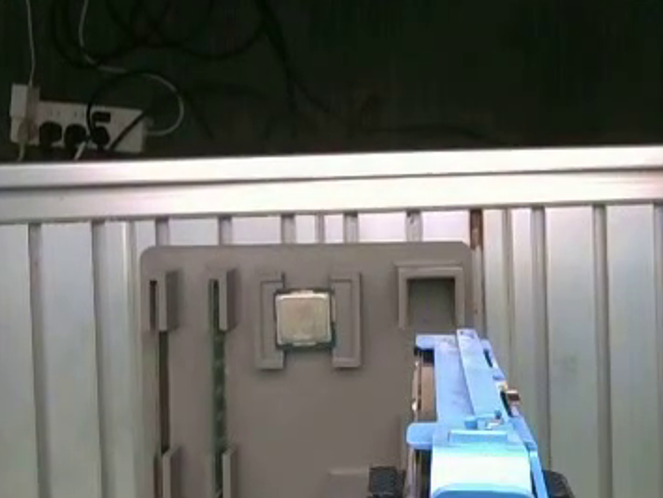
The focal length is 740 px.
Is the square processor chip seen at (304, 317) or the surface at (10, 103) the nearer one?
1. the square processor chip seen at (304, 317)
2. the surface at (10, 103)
1
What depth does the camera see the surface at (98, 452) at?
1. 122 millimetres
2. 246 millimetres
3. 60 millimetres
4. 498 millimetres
4
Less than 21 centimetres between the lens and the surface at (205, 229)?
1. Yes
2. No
2
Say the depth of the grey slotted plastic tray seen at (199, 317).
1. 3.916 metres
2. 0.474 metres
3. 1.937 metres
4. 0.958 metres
2
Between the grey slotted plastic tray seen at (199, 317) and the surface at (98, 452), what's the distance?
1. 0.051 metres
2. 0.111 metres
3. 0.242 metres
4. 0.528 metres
2
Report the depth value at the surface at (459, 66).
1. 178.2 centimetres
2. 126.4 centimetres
2
